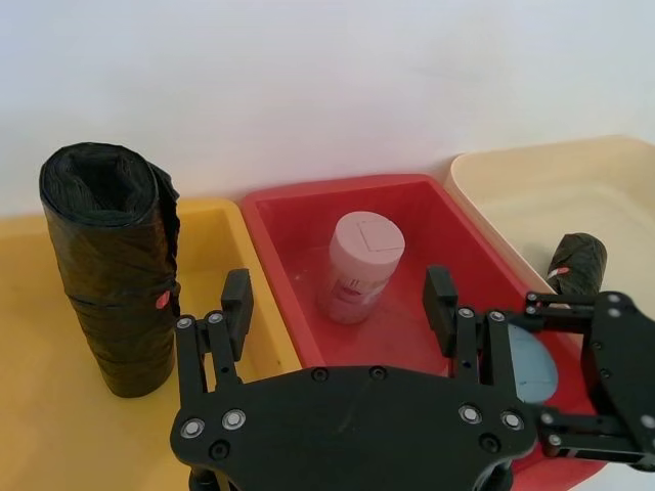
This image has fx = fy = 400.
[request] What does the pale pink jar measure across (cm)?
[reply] roughly 5 cm
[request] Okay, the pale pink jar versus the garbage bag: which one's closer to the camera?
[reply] the garbage bag
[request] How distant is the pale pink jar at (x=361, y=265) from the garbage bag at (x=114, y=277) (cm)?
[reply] roughly 16 cm
